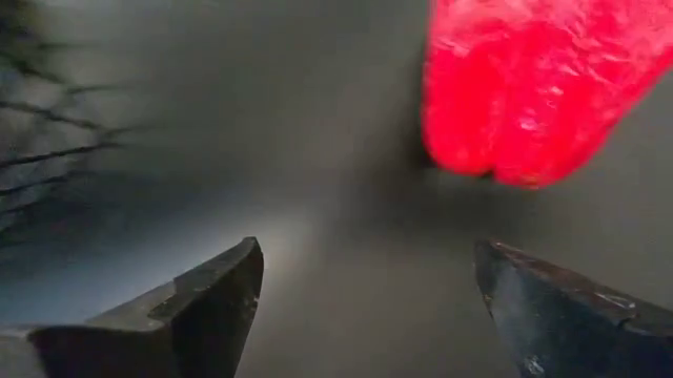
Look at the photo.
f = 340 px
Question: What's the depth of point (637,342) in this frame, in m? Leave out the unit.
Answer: 0.054

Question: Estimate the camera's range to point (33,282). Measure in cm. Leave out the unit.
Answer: 19.6

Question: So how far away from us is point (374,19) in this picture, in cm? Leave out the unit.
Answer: 14.4

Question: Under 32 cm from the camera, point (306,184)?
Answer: Yes.

